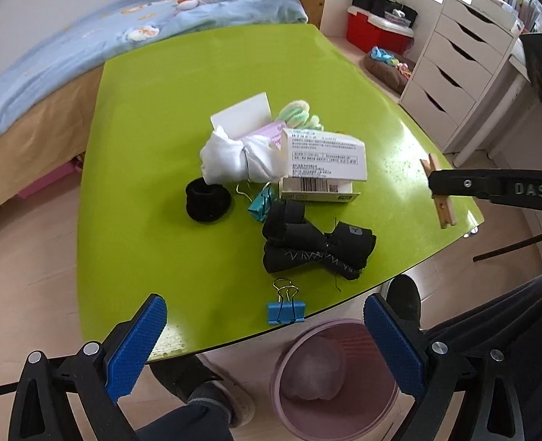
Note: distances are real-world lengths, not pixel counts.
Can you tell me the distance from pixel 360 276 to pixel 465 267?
0.745 meters

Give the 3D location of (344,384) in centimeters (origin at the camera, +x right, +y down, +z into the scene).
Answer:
(16.5, 35.8, 41.8)

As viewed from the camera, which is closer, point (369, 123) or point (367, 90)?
point (369, 123)

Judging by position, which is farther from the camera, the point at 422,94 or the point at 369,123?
the point at 422,94

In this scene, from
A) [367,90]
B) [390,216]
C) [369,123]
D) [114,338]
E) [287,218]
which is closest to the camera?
[114,338]

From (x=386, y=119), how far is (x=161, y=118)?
292 millimetres

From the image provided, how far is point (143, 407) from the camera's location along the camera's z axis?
382 mm

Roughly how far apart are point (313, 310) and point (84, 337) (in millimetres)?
206

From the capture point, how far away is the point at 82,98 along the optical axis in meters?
0.399

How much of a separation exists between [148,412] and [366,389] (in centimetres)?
50.4

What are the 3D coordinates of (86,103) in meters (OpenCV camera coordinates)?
(-0.467, -0.307, 0.417)

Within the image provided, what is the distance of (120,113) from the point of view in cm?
25.2

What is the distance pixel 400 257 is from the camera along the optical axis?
0.609ft

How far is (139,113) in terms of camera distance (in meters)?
0.250

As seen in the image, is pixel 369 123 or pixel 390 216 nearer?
pixel 390 216

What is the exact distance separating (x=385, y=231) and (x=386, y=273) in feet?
0.128

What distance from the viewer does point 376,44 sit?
45.19 inches

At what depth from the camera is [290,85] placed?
0.291m

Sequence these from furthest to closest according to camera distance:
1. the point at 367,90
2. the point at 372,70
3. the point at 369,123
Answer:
the point at 372,70 → the point at 367,90 → the point at 369,123

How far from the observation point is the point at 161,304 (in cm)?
10.1

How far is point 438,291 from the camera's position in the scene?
0.563 metres

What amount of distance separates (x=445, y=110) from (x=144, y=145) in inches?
42.73

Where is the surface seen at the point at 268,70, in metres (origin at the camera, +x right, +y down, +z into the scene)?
(-0.003, -0.225, 0.308)
